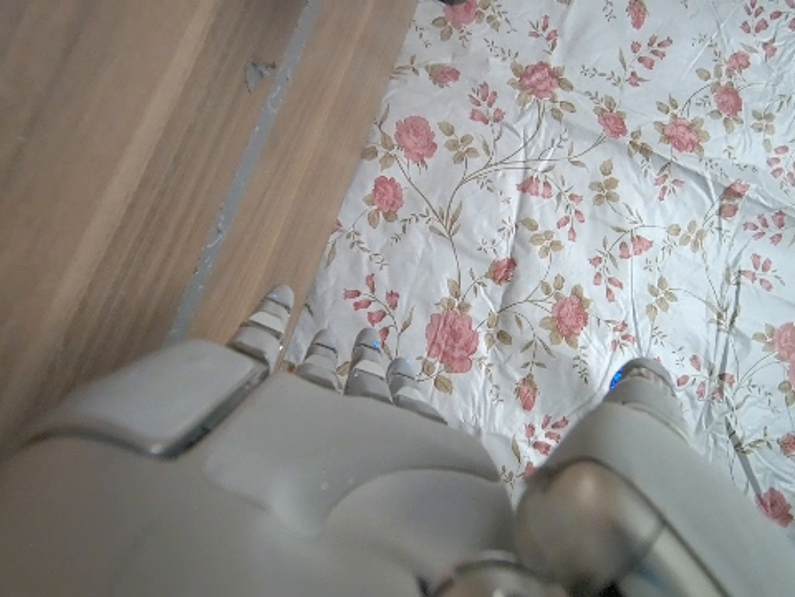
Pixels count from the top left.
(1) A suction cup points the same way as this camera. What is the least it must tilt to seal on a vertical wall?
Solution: 1 deg
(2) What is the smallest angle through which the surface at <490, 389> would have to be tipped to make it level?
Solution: 84 deg
